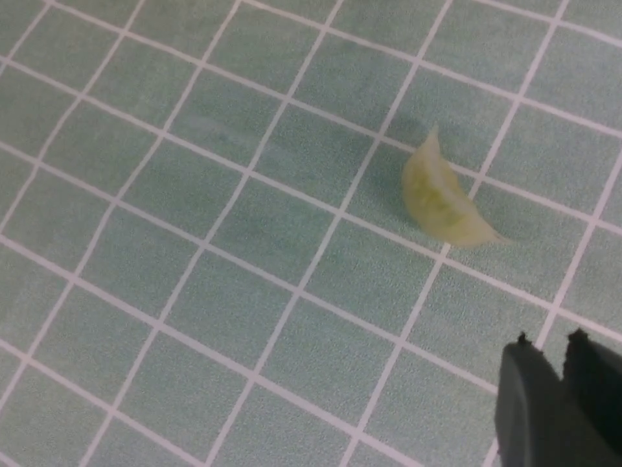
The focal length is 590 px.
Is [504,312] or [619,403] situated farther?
[504,312]

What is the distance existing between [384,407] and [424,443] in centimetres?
2.0

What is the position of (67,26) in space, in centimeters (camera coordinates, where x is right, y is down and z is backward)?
(-12.6, -10.7, -31.0)

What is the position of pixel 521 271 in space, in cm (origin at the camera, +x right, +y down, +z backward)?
(8.7, 1.6, -24.1)

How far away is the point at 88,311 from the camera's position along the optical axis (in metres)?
0.268

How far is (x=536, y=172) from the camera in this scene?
25.1cm

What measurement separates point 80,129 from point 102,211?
0.149 ft

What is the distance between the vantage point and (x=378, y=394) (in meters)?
0.237

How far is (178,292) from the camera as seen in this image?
0.862 ft

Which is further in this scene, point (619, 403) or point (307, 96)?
point (307, 96)

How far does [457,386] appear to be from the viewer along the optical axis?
23.3 centimetres

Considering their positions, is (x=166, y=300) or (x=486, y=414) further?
(x=166, y=300)

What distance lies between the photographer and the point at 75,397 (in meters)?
0.259

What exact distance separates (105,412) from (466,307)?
16.1 cm

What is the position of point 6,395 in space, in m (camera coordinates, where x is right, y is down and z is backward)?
(-0.136, 0.073, -0.264)

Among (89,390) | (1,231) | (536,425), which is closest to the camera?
(536,425)

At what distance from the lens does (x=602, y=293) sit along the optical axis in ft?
0.766

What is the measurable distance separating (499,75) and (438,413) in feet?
0.491

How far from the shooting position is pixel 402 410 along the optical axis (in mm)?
234

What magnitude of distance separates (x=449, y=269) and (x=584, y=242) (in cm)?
5.5

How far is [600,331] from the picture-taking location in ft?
0.754

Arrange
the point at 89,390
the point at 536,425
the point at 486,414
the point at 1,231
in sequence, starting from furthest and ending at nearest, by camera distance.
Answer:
the point at 1,231 > the point at 89,390 > the point at 486,414 > the point at 536,425
